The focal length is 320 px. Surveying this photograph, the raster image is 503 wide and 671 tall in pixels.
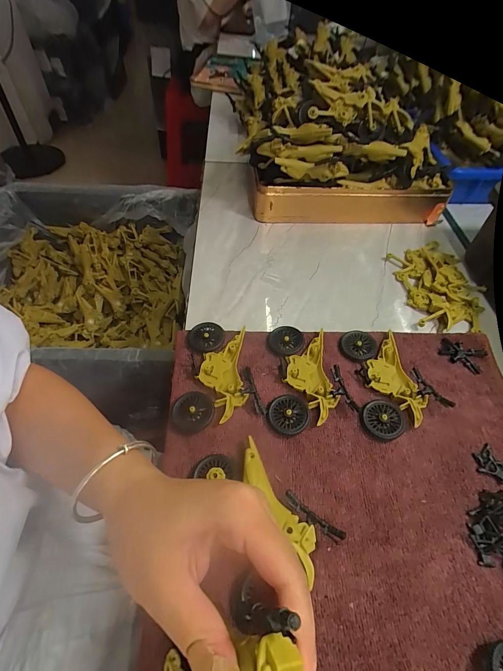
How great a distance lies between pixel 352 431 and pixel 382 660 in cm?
14.8

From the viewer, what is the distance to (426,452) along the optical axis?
0.284m

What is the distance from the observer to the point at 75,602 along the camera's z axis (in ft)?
0.849

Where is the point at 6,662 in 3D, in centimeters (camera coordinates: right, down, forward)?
(-15.6, 20.8, 20.5)

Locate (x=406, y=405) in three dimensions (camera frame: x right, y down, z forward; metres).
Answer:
(0.145, 0.066, 0.302)

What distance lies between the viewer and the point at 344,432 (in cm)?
29.2

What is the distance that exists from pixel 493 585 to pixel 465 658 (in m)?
0.051

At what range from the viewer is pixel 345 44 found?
0.569 m

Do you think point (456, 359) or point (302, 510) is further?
point (456, 359)

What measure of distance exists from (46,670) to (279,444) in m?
0.232

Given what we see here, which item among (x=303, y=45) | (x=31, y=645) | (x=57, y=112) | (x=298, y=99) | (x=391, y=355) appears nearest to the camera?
(x=31, y=645)

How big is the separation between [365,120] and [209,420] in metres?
0.431

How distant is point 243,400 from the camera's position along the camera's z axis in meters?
0.296

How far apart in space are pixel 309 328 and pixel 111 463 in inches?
9.53

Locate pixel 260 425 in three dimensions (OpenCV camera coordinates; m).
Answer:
(0.008, 0.081, 0.292)

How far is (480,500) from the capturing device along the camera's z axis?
0.262 metres

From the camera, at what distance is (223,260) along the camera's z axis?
42.6 centimetres

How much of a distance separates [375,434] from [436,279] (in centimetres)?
22.6

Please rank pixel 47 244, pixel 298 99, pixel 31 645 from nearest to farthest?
1. pixel 31 645
2. pixel 298 99
3. pixel 47 244

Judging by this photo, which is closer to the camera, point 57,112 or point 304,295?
point 304,295

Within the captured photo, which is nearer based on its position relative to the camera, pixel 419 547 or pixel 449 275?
pixel 419 547

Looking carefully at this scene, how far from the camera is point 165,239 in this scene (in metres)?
0.749

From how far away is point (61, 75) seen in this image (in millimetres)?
2059
